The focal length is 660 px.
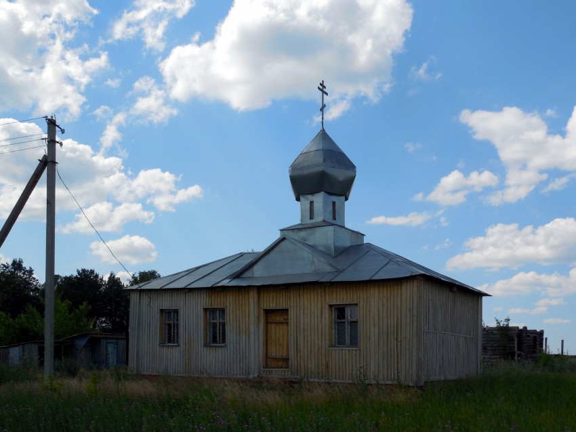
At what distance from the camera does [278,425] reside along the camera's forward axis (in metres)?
11.5

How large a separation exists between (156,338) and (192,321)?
1.50m

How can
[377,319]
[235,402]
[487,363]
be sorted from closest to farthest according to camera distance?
[235,402]
[377,319]
[487,363]

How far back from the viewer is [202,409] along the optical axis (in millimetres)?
13328

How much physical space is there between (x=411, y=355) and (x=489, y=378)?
9.97ft

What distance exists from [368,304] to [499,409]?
208 inches

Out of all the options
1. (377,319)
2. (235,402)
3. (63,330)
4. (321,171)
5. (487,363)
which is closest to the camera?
(235,402)

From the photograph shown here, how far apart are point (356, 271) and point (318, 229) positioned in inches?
120

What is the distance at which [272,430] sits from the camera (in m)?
11.1

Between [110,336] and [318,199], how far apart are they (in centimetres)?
1422

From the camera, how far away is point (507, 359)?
29328mm

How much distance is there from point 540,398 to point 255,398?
20.6ft

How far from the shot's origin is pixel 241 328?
64.3 feet

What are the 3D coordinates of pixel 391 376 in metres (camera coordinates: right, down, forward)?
(2.60, 4.03, 16.67)

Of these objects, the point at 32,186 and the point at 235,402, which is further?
the point at 32,186

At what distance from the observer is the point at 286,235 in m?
20.1

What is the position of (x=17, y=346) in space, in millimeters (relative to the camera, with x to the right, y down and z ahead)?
(-11799, 5685, 28891)

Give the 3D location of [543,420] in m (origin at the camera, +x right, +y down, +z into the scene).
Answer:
(4.44, 3.54, 11.50)

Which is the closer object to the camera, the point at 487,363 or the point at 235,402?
the point at 235,402

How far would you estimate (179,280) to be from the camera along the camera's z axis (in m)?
21.5

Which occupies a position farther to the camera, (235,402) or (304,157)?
(304,157)

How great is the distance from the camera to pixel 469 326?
67.4ft

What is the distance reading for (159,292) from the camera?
70.6 feet
